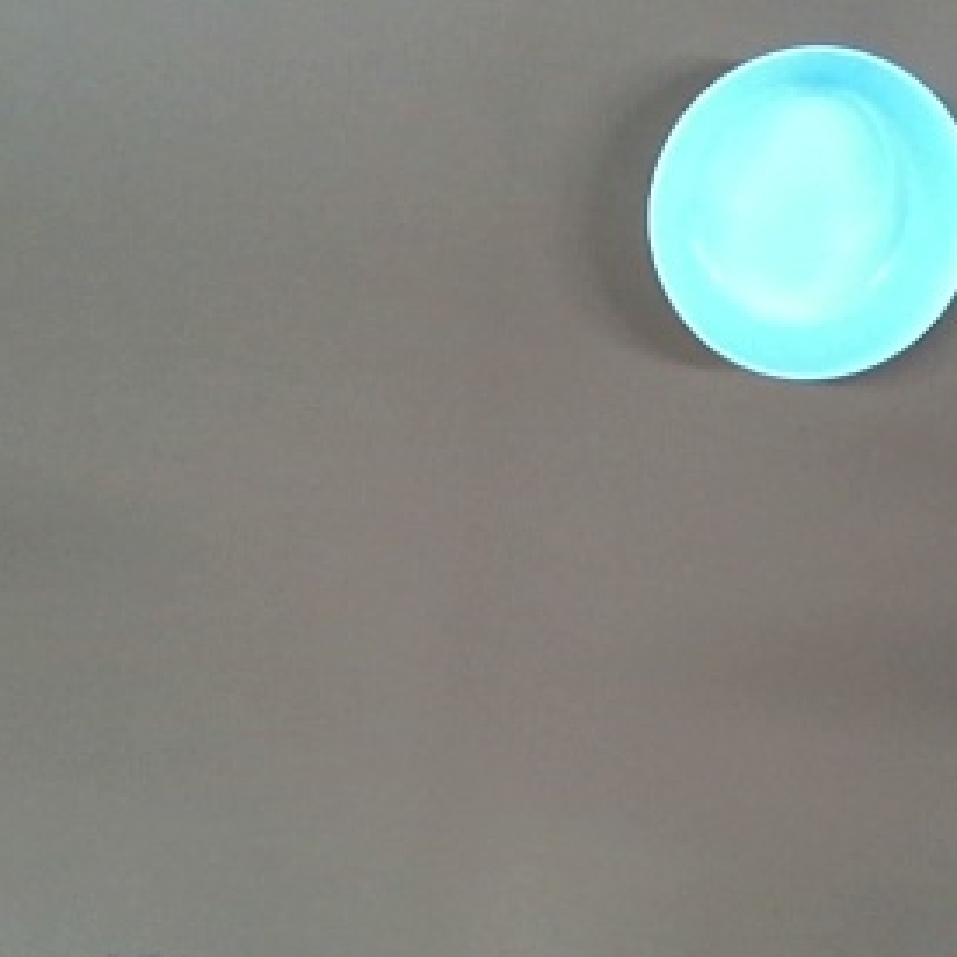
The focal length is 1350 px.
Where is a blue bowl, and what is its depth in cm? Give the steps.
Position in the image: (812, 207)
Endpoints: (812, 46), (812, 377)
Span in pixels = 377 - 46 = 331 px
Physical span ≈ 12.1 cm
Depth = focal length × physical span / span in pixels = 1350 × 12.1 / 331 = 49.4 cm
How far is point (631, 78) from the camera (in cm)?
51.2
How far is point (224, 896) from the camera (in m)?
0.61
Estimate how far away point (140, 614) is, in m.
0.57
